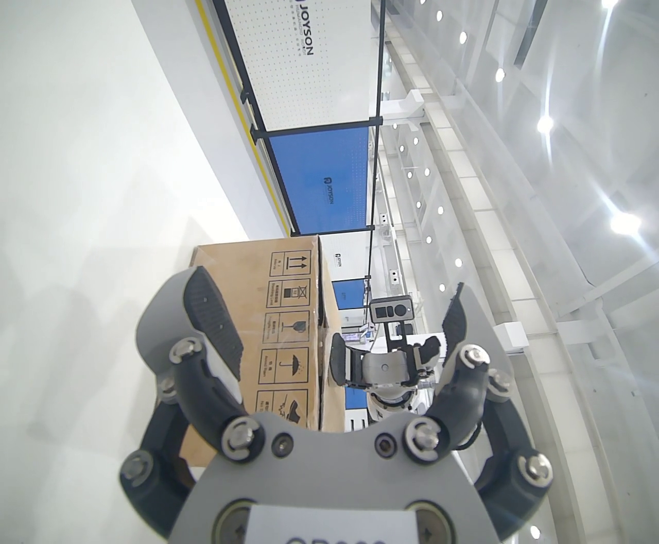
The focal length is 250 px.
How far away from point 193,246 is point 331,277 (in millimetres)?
3852

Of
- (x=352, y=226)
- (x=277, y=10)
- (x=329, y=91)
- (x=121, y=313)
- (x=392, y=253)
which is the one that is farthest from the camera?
(x=392, y=253)

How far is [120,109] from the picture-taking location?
213 millimetres

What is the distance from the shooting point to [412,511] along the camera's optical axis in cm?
4.7

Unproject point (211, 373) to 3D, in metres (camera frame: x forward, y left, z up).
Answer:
(0.077, 0.039, -0.033)

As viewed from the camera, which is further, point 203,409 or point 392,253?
point 392,253

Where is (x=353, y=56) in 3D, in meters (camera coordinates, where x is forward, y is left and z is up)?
(1.678, -0.144, 1.531)

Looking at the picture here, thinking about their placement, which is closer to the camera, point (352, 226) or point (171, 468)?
point (171, 468)

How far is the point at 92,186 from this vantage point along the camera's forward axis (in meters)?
0.19

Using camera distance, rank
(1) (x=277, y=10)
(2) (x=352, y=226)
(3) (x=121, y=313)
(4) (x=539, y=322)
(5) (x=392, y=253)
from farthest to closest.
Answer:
(5) (x=392, y=253), (4) (x=539, y=322), (2) (x=352, y=226), (1) (x=277, y=10), (3) (x=121, y=313)

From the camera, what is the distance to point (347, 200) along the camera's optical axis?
110.67 inches

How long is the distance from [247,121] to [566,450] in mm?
6362

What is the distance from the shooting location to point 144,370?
0.728 feet

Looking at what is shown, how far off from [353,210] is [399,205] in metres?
5.74

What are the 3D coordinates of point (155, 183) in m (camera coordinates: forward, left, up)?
(0.256, 0.191, 0.096)

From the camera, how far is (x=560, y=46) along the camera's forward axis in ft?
10.90

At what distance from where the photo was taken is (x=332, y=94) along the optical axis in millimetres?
1885

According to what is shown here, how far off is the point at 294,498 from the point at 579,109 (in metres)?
5.62

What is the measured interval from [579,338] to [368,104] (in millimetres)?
5184

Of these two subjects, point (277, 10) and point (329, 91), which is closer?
point (277, 10)

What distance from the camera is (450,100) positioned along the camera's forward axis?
244.52 inches

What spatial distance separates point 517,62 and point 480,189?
2499mm

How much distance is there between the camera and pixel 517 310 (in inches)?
186.57
